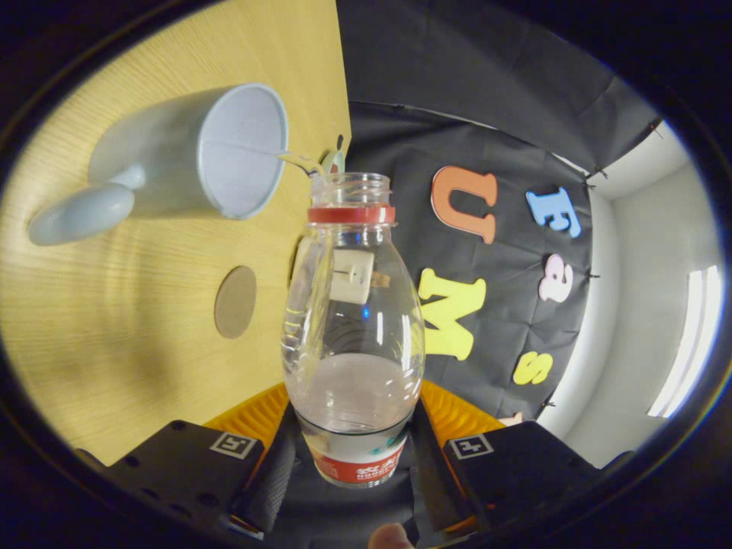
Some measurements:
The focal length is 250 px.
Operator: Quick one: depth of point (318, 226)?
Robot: about 9.1 cm
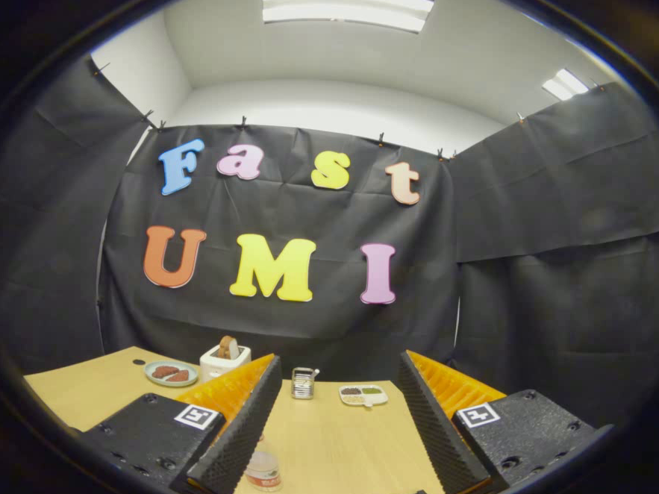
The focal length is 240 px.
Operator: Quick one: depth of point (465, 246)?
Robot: about 109.1 cm
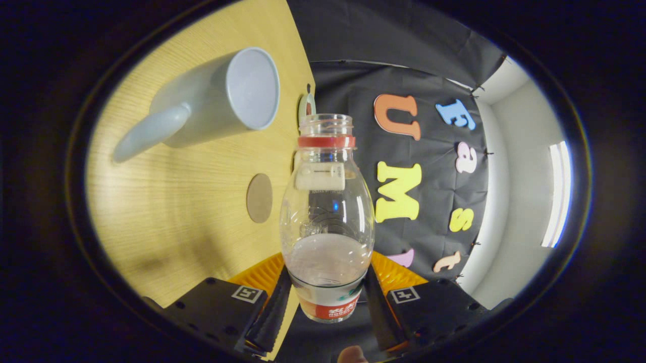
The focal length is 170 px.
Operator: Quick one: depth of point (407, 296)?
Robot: about 6.2 cm
